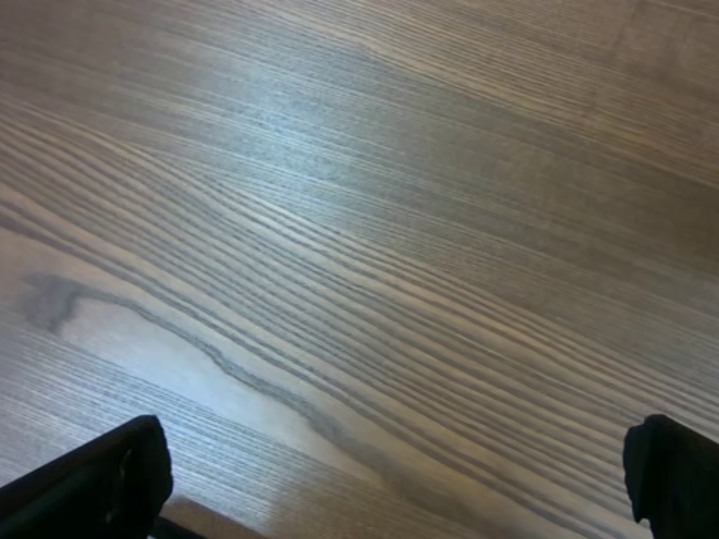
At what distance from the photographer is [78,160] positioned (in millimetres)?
381

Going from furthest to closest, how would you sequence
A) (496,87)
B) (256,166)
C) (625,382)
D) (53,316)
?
(53,316) → (256,166) → (496,87) → (625,382)

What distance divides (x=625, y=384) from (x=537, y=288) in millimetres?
83

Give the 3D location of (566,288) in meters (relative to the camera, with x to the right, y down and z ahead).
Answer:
(0.136, 0.012, 0.307)

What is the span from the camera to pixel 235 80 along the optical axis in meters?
0.361

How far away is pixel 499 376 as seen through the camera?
1.025 feet

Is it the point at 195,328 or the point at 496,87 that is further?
the point at 195,328

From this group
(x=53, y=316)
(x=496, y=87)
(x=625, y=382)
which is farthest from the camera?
(x=53, y=316)

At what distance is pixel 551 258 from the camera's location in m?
0.310

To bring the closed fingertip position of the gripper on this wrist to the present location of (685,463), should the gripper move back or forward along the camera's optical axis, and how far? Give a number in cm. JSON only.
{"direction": "back", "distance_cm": 2.1}

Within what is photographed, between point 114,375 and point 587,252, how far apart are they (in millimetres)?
341

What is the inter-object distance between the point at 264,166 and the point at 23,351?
0.741 ft

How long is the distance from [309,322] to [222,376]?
0.073 metres

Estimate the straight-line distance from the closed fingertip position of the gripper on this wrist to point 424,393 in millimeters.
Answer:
234

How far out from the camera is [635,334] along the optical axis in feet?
0.974

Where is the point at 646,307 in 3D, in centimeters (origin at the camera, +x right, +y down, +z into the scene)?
(18.5, 2.5, 29.6)

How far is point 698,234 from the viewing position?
0.292 m

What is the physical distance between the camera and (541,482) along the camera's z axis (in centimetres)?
30.3

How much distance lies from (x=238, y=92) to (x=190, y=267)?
131mm

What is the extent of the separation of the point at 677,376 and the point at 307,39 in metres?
0.340

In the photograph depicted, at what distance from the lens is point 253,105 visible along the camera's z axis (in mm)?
357

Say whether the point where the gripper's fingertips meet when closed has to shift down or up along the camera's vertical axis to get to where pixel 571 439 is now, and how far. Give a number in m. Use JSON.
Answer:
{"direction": "down", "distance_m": 0.076}

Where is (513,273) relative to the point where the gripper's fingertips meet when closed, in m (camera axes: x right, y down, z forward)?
(0.094, -0.032, 0.220)

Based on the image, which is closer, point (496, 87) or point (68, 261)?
point (496, 87)

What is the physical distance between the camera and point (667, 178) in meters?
0.298

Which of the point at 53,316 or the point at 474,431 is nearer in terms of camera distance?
the point at 474,431

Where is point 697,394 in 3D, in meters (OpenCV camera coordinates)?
(0.215, 0.080, 0.287)
